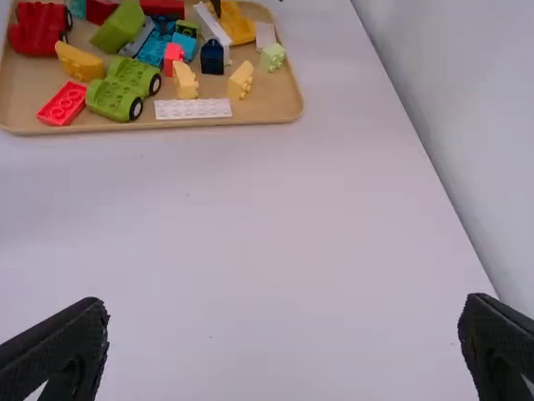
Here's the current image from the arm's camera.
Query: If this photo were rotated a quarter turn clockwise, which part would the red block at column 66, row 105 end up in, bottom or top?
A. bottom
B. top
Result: B. top
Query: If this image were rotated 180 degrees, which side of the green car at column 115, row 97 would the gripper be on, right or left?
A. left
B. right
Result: A. left
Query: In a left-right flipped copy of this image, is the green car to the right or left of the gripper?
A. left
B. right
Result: B. right
